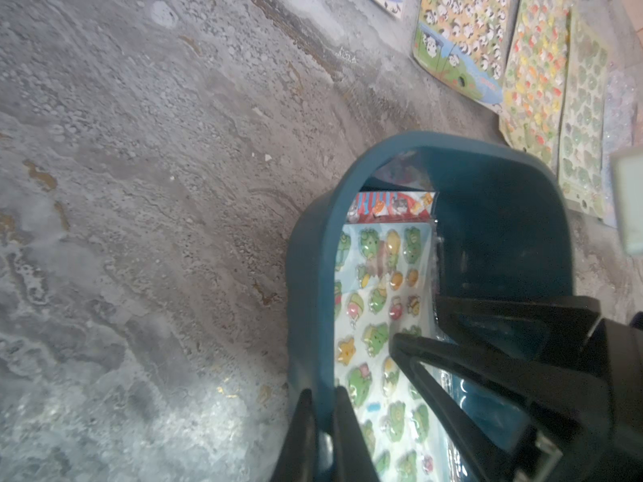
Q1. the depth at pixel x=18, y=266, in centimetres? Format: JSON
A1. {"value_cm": 9.8}

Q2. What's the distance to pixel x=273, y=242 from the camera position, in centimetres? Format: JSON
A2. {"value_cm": 14.0}

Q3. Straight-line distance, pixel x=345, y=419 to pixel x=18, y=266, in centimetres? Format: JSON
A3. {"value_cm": 12.5}

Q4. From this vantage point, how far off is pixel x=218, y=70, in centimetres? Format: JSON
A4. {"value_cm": 13.0}

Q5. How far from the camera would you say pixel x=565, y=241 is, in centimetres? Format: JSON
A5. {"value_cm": 14.4}

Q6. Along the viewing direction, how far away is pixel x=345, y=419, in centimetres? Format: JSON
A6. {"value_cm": 7.6}

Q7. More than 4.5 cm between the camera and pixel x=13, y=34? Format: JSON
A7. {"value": true}

